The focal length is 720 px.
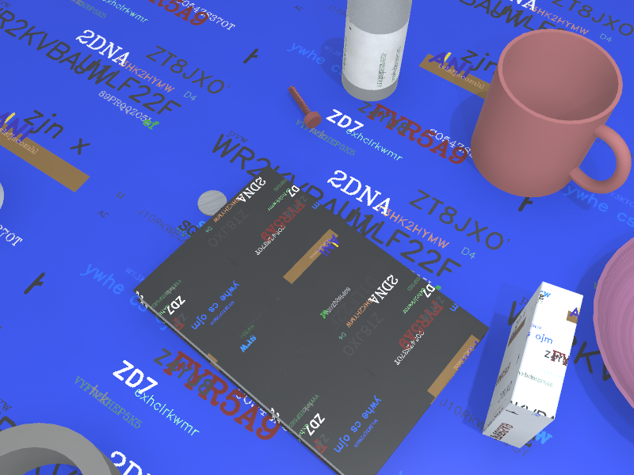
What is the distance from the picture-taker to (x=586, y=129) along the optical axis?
509mm

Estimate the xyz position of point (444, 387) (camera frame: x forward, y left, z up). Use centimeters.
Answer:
(50.5, -8.9, -10.5)

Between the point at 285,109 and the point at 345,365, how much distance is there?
0.239m

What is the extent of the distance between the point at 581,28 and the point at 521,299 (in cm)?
29.1

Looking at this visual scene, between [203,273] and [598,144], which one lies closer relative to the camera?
[203,273]

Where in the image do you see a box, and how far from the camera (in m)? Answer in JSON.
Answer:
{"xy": [533, 366], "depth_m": 0.435}

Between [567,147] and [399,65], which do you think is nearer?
[567,147]

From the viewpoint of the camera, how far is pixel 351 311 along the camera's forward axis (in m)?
0.512

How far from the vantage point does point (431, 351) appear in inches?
19.66

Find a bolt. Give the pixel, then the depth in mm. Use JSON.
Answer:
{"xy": [310, 116], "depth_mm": 600}

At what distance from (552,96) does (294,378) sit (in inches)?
12.48

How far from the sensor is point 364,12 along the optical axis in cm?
54.4

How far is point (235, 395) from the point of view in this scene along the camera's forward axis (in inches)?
19.67

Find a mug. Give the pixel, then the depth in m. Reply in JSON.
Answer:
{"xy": [554, 91], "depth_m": 0.592}

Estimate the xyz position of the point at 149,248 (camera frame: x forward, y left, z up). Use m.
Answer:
(0.553, 0.128, -0.009)

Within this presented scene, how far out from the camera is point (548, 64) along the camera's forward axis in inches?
22.45

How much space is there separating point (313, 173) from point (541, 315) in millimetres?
223

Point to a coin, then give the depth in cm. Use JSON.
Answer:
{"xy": [211, 202], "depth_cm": 57.2}

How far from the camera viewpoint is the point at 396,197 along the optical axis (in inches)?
22.84

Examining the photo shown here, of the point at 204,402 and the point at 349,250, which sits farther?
the point at 349,250

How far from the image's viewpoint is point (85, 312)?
1.728 ft
